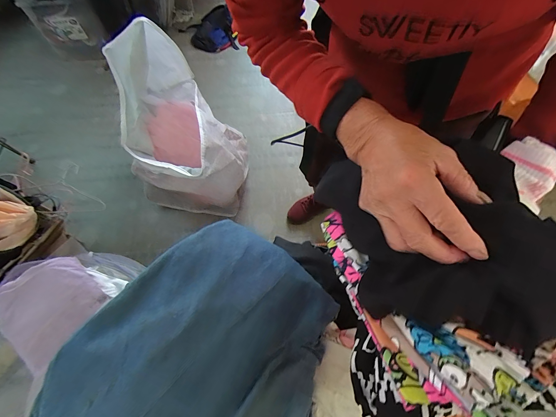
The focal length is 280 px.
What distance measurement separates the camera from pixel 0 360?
2.349 feet

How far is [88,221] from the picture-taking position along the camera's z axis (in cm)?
117.5

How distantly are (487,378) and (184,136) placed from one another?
116.3 centimetres

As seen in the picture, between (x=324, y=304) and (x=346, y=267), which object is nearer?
(x=346, y=267)

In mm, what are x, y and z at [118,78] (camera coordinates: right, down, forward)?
(-533, -435, 931)

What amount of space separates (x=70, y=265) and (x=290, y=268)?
578 mm

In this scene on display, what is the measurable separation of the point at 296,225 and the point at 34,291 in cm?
79.0

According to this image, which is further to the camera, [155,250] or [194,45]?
[194,45]

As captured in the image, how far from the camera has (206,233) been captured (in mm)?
385

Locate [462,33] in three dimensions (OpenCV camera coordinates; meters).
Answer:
(0.147, -0.140, 0.220)

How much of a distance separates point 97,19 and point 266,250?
197.5 centimetres

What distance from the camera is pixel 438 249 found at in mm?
213

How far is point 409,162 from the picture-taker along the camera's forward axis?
21.5 cm

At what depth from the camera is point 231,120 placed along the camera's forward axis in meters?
1.352

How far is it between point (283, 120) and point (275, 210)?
0.524 metres

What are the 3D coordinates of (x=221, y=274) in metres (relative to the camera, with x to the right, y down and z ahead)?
(-0.073, 0.085, 0.356)

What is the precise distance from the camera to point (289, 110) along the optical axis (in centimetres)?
141.5

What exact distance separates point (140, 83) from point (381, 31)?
951 millimetres

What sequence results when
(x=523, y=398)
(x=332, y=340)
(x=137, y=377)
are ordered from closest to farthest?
1. (x=523, y=398)
2. (x=137, y=377)
3. (x=332, y=340)

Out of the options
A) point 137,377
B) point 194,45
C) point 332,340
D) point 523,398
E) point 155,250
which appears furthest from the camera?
point 194,45

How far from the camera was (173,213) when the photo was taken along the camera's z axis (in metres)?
1.154

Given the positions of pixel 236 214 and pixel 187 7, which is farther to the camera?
pixel 187 7

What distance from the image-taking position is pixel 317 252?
63.6 cm
